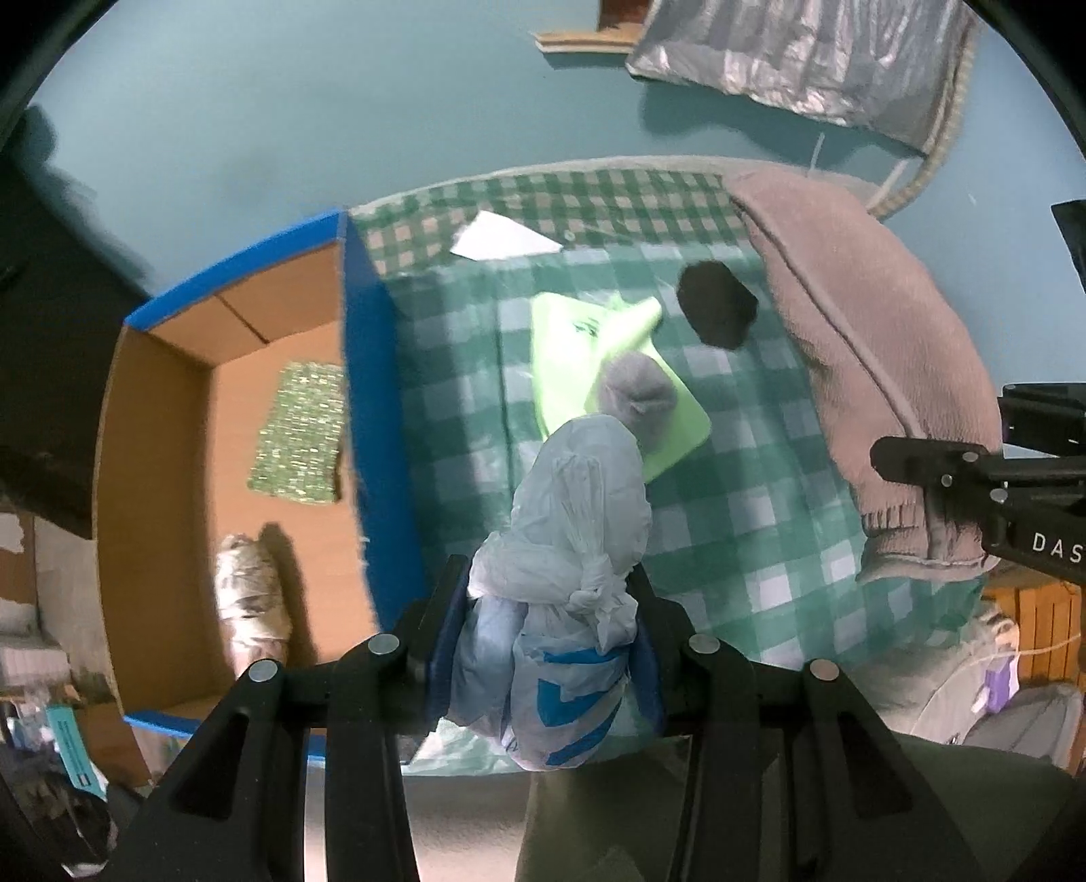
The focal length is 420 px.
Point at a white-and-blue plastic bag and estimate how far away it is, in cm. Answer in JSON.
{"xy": [548, 632], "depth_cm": 8.5}
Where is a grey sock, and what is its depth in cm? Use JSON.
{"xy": [635, 390], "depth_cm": 24.8}
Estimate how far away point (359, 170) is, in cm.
62.2
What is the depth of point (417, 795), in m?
0.632
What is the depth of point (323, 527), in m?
0.266
